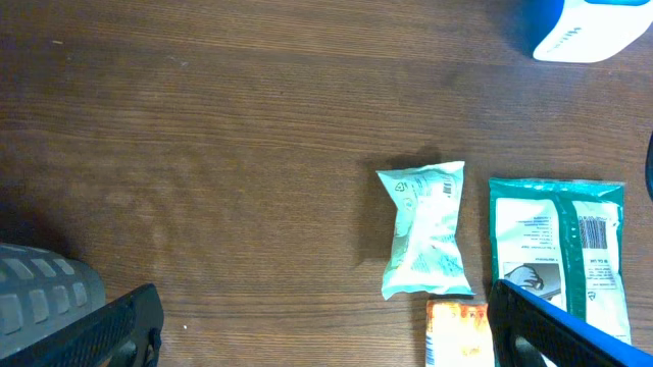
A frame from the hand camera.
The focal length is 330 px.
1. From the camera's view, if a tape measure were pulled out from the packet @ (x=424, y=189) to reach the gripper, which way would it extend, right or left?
left
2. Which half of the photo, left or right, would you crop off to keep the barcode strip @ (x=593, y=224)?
left
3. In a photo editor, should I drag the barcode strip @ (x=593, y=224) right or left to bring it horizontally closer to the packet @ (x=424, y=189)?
left
